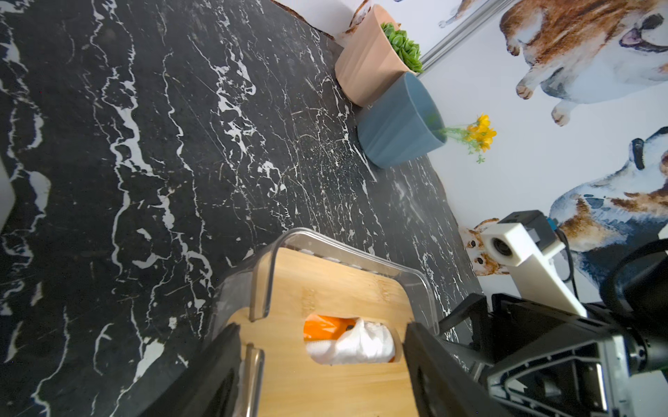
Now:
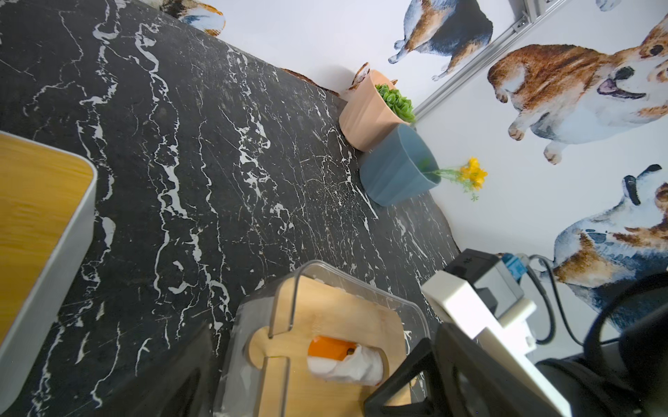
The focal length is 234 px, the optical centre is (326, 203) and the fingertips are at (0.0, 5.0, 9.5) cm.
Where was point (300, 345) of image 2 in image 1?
[293, 326]
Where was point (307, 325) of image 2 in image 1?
[297, 302]
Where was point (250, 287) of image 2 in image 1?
[237, 258]
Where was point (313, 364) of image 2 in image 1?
[310, 347]
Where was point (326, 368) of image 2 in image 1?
[321, 350]
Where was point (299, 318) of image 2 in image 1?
[286, 295]
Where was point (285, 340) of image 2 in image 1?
[272, 321]
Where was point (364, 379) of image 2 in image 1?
[373, 356]
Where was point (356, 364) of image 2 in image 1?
[359, 341]
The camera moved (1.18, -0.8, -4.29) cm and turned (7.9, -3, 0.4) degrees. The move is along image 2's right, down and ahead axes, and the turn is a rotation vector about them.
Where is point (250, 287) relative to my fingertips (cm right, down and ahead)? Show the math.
In image 1: (237, 258)
Lens distortion: small
Corrected for the turn = (237, 258) rotated by (-7.9, 3, -0.4) degrees = (248, 293)
Shift in y = 293 - 287 = 6 px, too small to triangulate
Depth: about 26.1 cm
Right of the camera: about -8.5 cm
Down from the camera: about 8.8 cm
From the fingertips = (right, down, depth) - fingertips = (-8.5, 8.8, 26.1) - (0.0, 5.0, 9.5) = (-8.5, 3.8, 16.6) cm
Would the fingertips close on that exact spot? no
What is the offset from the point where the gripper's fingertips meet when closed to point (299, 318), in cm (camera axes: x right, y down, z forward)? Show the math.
In image 1: (286, 295)
Lens distortion: small, but non-square pixels can throw off triangulation
Depth: about 19.4 cm
Right of the camera: about -2.3 cm
Down from the camera: about 8.9 cm
From the fingertips = (right, down, depth) - fingertips = (-2.3, 8.9, 19.4) - (0.0, 5.0, 9.5) = (-2.3, 3.9, 9.9) cm
Would the fingertips close on that exact spot? no
